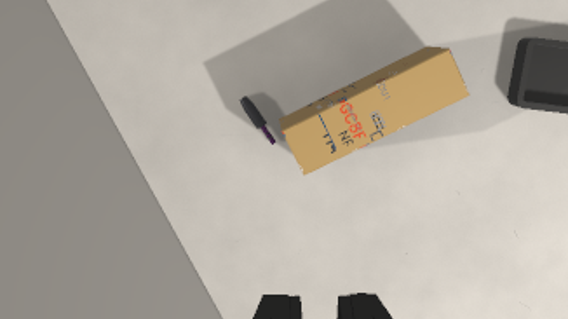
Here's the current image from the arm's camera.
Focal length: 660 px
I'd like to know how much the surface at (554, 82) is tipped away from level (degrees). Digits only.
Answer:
0
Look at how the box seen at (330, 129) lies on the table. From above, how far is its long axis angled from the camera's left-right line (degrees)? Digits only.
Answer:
26
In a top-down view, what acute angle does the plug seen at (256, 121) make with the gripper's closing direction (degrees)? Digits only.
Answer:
56
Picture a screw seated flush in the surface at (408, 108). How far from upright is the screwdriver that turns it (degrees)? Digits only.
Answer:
0
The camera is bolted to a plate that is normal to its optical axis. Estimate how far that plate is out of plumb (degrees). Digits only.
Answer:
79
